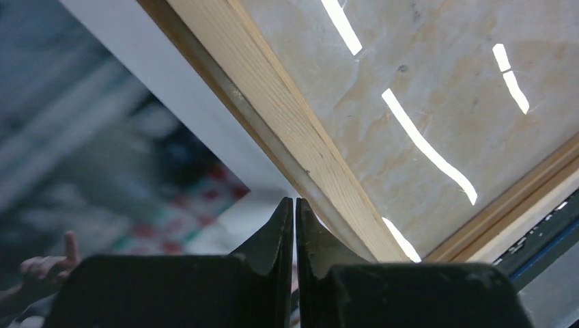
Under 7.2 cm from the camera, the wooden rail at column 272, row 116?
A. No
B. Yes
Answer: A
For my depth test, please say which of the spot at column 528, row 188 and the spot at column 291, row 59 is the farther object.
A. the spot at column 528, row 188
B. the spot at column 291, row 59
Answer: A
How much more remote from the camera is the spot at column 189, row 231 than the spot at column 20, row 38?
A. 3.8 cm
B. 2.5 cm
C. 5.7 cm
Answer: C
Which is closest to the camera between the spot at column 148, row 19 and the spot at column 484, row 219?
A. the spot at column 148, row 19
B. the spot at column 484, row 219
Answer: A
